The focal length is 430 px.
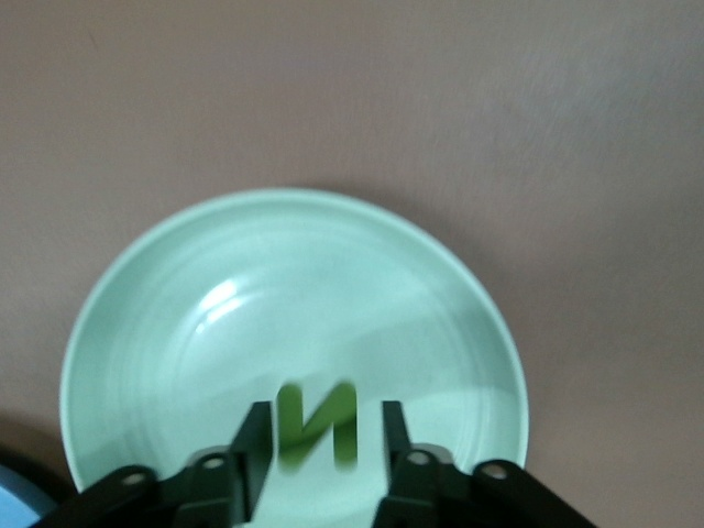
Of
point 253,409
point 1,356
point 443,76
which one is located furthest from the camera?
point 1,356

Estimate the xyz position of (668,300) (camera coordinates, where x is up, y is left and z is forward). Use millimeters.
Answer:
(-16, -141, 190)

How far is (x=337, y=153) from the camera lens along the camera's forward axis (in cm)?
18.8

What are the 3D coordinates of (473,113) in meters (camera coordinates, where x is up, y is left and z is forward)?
(0.066, -0.051, 0.184)

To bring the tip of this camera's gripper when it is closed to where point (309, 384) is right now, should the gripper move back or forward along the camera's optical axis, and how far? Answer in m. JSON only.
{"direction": "forward", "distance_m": 0.030}

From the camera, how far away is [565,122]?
0.597 ft

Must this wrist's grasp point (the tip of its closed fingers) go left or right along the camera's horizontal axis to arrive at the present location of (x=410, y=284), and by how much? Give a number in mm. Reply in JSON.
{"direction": "right", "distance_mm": 35}

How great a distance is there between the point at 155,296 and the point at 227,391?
54mm

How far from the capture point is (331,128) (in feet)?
0.614

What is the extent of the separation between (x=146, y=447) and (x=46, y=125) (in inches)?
6.13

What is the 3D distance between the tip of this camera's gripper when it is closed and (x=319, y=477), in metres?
0.054

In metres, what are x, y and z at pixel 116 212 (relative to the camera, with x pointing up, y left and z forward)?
(0.025, 0.111, 0.197)

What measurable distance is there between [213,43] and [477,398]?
7.63 inches

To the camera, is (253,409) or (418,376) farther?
(418,376)

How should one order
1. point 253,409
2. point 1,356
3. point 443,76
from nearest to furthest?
point 253,409, point 443,76, point 1,356

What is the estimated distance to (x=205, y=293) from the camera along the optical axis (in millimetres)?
190

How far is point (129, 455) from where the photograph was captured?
0.196 meters

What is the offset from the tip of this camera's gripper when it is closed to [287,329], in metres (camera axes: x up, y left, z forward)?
(0.031, 0.019, 0.028)

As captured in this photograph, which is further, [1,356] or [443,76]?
[1,356]

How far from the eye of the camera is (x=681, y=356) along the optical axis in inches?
7.59

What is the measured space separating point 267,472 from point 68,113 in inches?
7.03

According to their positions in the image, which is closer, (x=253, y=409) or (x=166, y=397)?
(x=253, y=409)

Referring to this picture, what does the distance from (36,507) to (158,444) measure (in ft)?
0.194

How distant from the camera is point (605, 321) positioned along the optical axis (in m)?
0.192

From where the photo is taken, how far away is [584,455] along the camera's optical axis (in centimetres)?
20.1

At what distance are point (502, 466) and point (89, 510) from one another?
0.321 ft

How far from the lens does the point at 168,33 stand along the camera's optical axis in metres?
0.185
